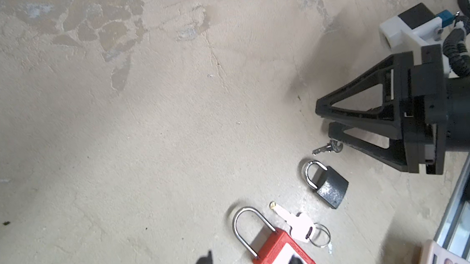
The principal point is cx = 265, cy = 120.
[request] Write the position of the small dark key relative to the camera as x, y, z, in centimeters, using the axes x right, y down, z forward.
[reply] (8.5, 3.4, 31.0)
[request] If the camera's axes are x right, y down, z forward, what are the coordinates of the black padlock relative to the camera, in centimeters?
[reply] (8.4, 7.0, 29.1)
